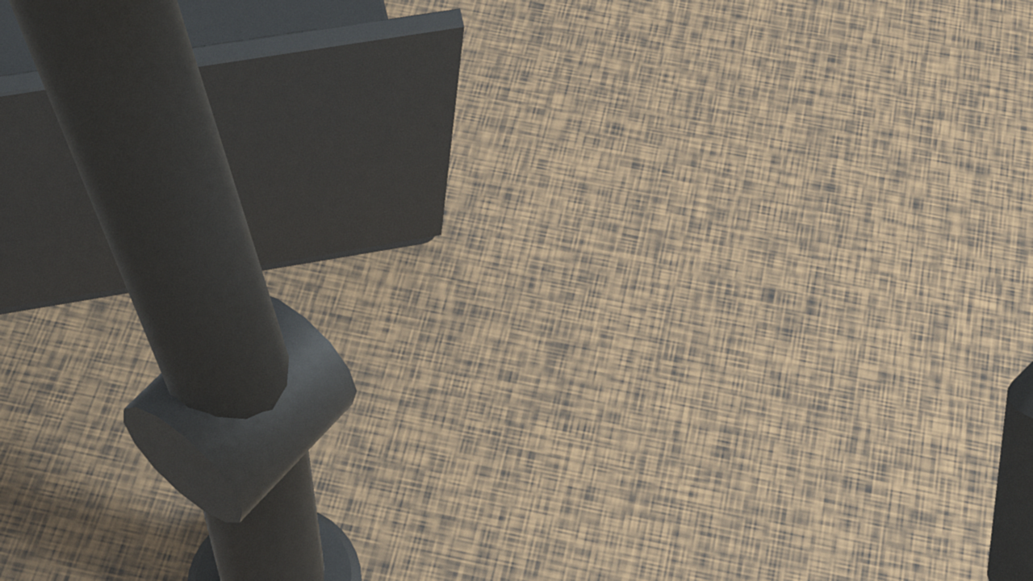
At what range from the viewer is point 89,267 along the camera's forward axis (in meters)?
0.833

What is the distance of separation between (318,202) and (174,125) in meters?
0.310

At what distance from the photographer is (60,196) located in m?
0.757

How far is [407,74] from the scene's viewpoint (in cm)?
71.9

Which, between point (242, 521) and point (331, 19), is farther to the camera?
point (331, 19)

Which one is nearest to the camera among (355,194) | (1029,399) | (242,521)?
(1029,399)

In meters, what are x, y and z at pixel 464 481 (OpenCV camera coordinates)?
(-0.023, 0.085, 0.823)

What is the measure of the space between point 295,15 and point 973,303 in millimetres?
371

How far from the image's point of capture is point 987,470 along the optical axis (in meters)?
0.834

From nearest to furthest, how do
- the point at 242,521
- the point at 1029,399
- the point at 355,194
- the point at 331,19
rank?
the point at 1029,399 < the point at 242,521 < the point at 355,194 < the point at 331,19

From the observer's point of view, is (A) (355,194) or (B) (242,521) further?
(A) (355,194)

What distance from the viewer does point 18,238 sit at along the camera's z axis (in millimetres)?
787

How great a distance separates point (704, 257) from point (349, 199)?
7.15 inches

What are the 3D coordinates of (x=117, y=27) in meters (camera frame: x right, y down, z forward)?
(-0.103, -0.068, 0.475)

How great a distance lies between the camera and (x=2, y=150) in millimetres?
707

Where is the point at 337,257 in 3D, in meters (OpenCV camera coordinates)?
(-0.086, -0.016, 0.884)

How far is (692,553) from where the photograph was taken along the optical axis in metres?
0.807

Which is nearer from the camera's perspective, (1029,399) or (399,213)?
(1029,399)

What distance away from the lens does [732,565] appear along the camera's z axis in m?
0.804

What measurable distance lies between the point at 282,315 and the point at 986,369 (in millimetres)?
382

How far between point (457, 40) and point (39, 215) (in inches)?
7.85

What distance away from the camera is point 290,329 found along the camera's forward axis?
2.049 feet

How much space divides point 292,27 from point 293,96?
0.243 m
